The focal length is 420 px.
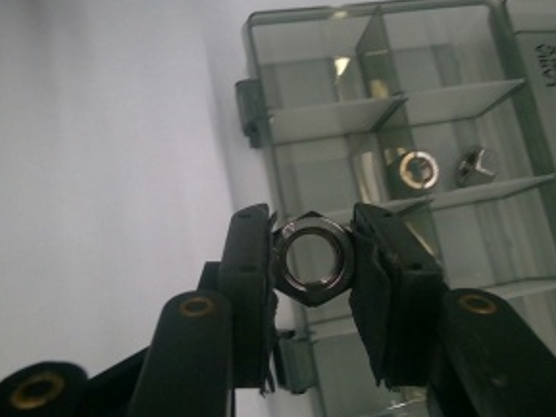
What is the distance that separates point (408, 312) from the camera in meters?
0.07

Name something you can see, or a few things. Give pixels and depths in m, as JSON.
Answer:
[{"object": "steel hex nut", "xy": [310, 258], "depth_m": 0.090}, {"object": "box", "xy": [481, 104], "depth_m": 0.219}]

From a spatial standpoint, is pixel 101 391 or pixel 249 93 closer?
pixel 101 391

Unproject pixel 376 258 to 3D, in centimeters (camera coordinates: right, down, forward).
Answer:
(1.9, 1.0, 8.1)

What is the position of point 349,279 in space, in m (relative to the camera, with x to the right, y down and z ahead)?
(0.015, 0.015, 0.089)

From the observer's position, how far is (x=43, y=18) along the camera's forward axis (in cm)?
22.2

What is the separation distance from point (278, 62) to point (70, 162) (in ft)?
0.40

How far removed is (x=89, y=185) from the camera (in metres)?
0.21

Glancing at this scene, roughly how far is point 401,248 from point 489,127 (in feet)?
0.63

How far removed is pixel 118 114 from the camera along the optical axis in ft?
0.71

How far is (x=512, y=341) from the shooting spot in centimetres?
6.0

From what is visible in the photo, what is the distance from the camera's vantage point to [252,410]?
198 millimetres

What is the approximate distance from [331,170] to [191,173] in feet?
0.24

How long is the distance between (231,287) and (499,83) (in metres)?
0.18

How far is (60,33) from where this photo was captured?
8.72 inches

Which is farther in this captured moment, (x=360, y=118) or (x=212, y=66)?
(x=212, y=66)

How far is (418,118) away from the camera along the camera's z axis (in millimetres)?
223

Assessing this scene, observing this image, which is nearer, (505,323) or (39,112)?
(505,323)
